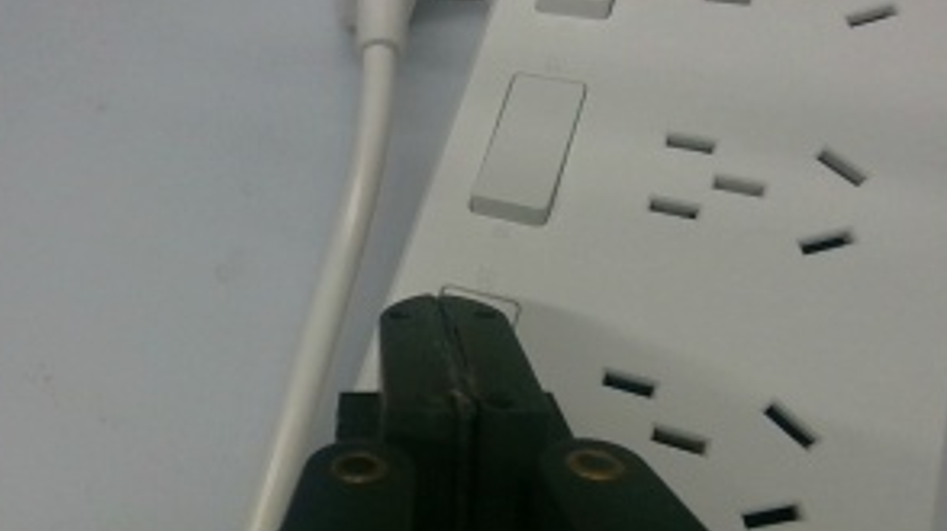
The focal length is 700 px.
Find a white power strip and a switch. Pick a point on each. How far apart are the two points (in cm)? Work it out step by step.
White power strip: pixel (726, 275), depth ~ 11.3 cm
Switch: pixel (529, 139), depth ~ 12.7 cm
Offset in the image plane ~ 3.8 cm
Depth offset = 12.7 - 11.3 = 1.4 cm
Distance = sqrt(offset in the image plane**2 + depth offset**2) = sqrt(3.8**2 + 1.4**2) = 4.0 cm
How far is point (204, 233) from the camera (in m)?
0.166
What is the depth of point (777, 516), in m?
0.102
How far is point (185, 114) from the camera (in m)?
0.179
